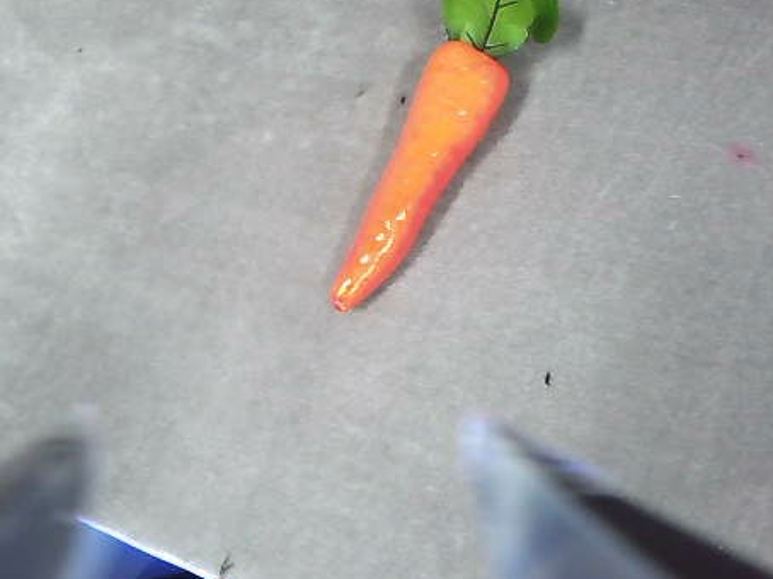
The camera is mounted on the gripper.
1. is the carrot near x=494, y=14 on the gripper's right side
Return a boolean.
True
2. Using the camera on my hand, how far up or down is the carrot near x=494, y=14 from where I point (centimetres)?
Up by 6.1 cm
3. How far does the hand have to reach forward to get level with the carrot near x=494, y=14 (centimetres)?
26.1 cm
